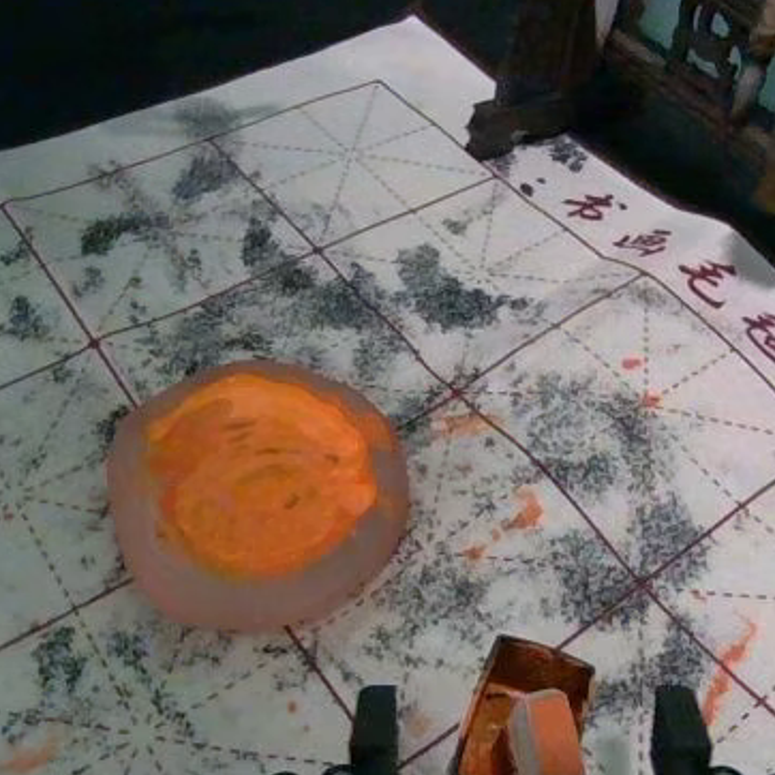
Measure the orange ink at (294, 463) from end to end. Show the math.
Real span ≈ 6.8 cm
Opposite edges: (161, 501), (369, 443)
Apparent span = sqrt((369 - 161)^2 + (501 - 443)^2) = 216 px
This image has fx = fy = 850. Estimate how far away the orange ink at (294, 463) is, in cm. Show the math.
Depth = focal length * real span / apparent span = 850 * 6.8 / 216 = 26.8 cm
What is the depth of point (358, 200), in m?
0.381
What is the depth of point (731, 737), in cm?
24.3
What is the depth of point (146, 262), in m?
0.348
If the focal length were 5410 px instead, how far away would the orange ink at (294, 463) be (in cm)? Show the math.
Depth = focal length * real span / apparent span = 5410 * 6.8 / 216 = 170.3 cm
